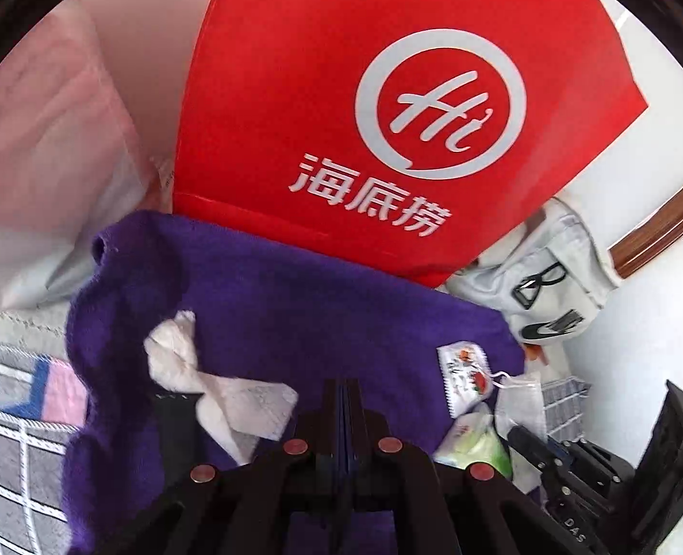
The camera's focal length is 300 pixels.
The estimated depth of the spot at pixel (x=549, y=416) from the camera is 12 inches.
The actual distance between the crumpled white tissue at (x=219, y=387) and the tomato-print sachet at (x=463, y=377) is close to 8 inches.
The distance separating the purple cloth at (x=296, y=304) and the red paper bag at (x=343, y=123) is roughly 5 inches.
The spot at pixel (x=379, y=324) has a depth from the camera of 9 inches.
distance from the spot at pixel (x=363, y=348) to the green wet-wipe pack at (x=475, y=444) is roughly 5 inches
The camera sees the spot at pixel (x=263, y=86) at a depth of 4 inches.
